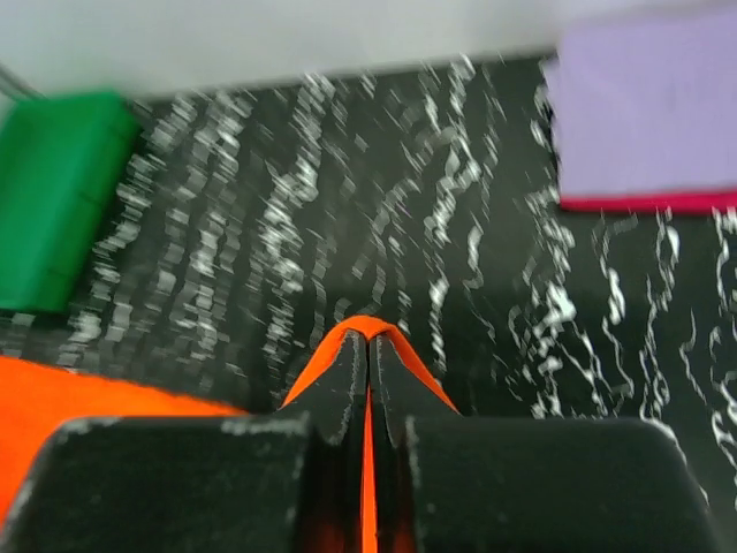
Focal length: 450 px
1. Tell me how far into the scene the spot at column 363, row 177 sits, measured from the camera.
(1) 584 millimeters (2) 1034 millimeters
(1)
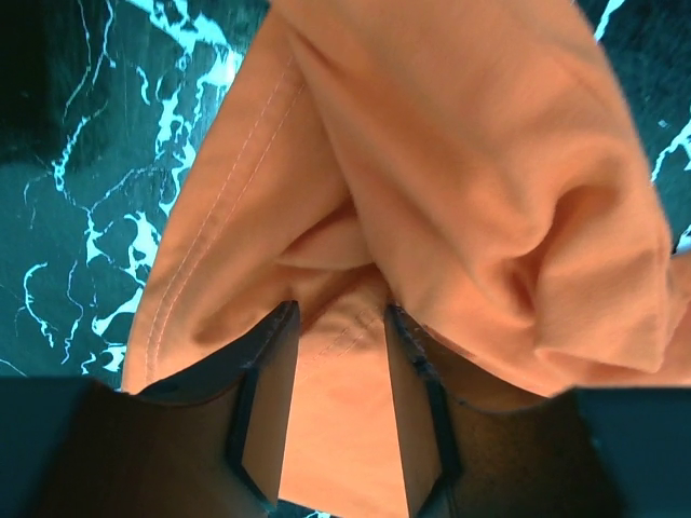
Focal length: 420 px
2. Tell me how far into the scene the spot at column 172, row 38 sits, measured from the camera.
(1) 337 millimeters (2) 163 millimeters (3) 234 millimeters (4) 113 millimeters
(4)
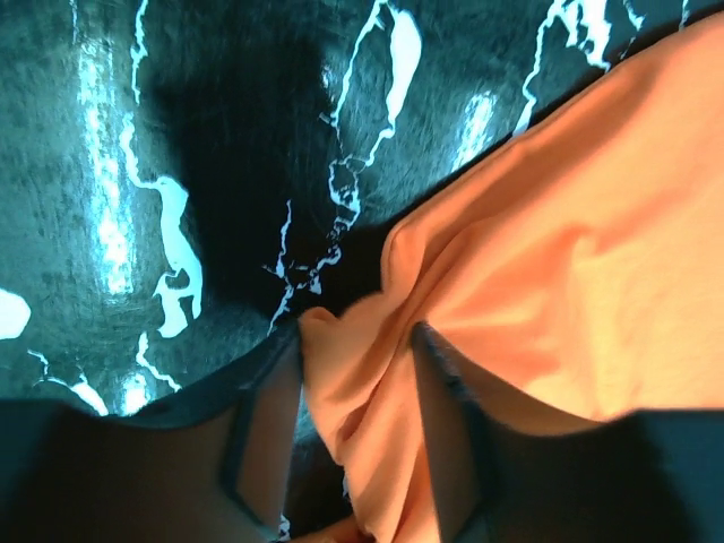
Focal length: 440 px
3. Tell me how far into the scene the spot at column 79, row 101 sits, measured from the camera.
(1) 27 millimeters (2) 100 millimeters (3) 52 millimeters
(2)
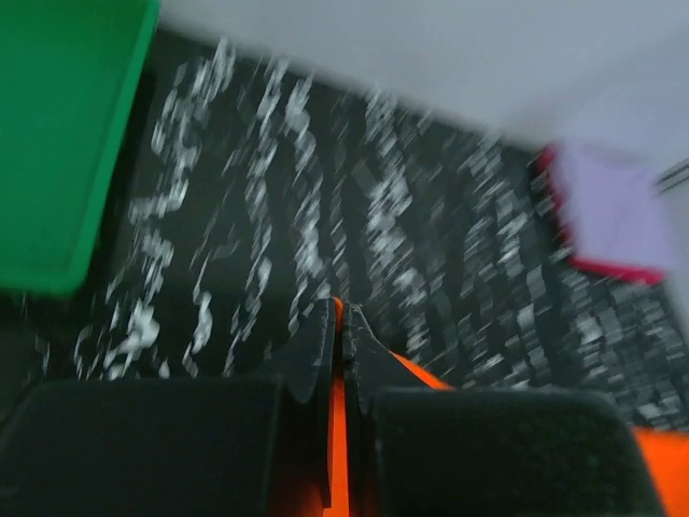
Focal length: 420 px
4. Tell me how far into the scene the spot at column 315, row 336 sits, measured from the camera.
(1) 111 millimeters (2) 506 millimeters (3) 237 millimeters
(1)
